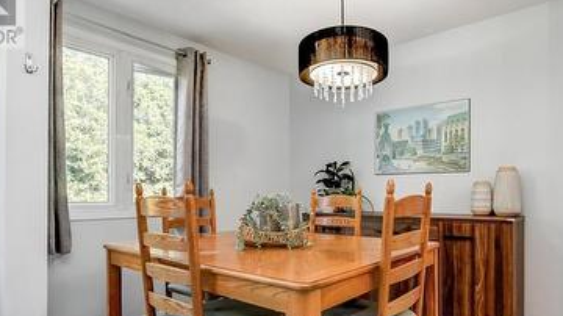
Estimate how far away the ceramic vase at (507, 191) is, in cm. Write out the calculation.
Endpoints: (507, 165), (507, 216)
Real size ≈ 38.3 cm
Apparent size = 216 - 165 = 51 px
Focal length ≈ 380 px
Depth = focal length * real size / apparent size = 380 * 38.3 / 51 = 285.4 cm
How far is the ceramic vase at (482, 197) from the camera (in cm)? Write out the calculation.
Endpoints: (481, 180), (481, 215)
Real size ≈ 27.9 cm
Apparent size = 215 - 180 = 35 px
Depth = focal length * real size / apparent size = 380 * 27.9 / 35 = 302.9 cm
